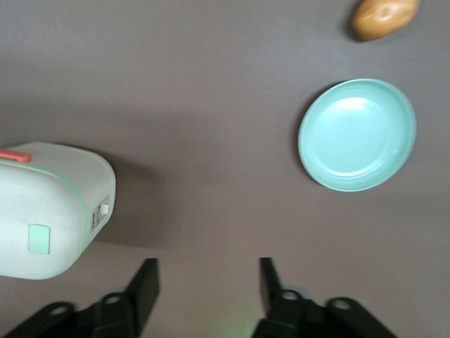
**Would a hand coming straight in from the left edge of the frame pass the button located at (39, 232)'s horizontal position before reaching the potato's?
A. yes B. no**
A.

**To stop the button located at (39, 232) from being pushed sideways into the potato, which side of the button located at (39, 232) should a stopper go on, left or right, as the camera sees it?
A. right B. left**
A.

